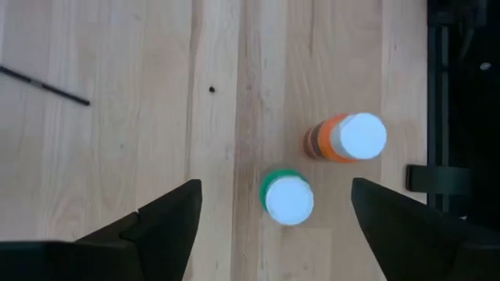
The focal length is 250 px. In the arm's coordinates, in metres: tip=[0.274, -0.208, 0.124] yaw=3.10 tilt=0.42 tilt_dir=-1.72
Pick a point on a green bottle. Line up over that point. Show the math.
Green bottle: pixel (287, 197)
Where the gripper would land: (256, 172)
Offset right in the image ≈ 0.010 m
Offset up in the image ≈ -0.009 m
Image right, in the arm's axes = (cos(yaw), sin(yaw)) = (cos(3.10), sin(3.10)) = (-0.999, 0.042)
Image up, in the arm's axes = (-sin(yaw), cos(yaw)) = (-0.042, -0.999)
Move = offset right × image right + offset up × image up = 0.010 × (-0.999, 0.042) + (-0.009) × (-0.042, -0.999) = (-0.010, 0.009) m
New position = tip + move = (0.274, -0.208) + (-0.010, 0.009) = (0.264, -0.199) m
Length of the move = √((-0.010)² + 0.009²) = 0.013 m
Lined up before the move (within 0.02 m)? 0.013 < 0.02, so yes
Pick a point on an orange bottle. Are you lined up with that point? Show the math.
Orange bottle: pixel (344, 139)
Where the gripper would land: (256, 172)
Offset right in the image ≈ 0.042 m
Offset up in the image ≈ 0.024 m
Image right, in the arm's axes = (cos(yaw), sin(yaw)) = (cos(3.10), sin(3.10)) = (-0.999, 0.042)
Image up, in the arm's axes = (-sin(yaw), cos(yaw)) = (-0.042, -0.999)
Move = offset right × image right + offset up × image up = 0.042 × (-0.999, 0.042) + 0.024 × (-0.042, -0.999) = (-0.043, -0.022) m
New position = tip + move = (0.274, -0.208) + (-0.043, -0.022) = (0.231, -0.230) m
Length of the move = √((-0.043)² + (-0.022)²) = 0.048 m
Lined up (within 0.02 m)? 0.048 ≥ 0.02, so no
